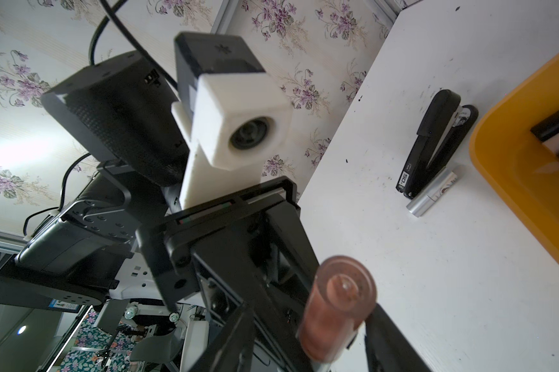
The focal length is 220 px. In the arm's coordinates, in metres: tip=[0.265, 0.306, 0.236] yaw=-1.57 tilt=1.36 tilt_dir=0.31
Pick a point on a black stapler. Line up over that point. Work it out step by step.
Black stapler: pixel (449, 119)
Going straight down, the gripper lands at: (306, 314)
Gap right in the image ≈ 0.071 m
Gap up in the image ≈ 0.249 m
Image right, in the arm's axes = (cos(yaw), sin(yaw)) = (cos(-1.57), sin(-1.57)) = (0.001, -1.000)
Image up, in the arm's axes = (-sin(yaw), cos(yaw)) = (1.000, 0.001)
Move = gap right × image right + gap up × image up = 0.071 × (0.001, -1.000) + 0.249 × (1.000, 0.001) = (0.249, -0.071) m
Target = tip + move = (0.265, 0.306) + (0.249, -0.071) = (0.514, 0.235) m
Distance to move = √(0.249² + (-0.071)²) = 0.259 m
Lined up to begin with (within 0.02 m)? 0.259 ≥ 0.02, so no
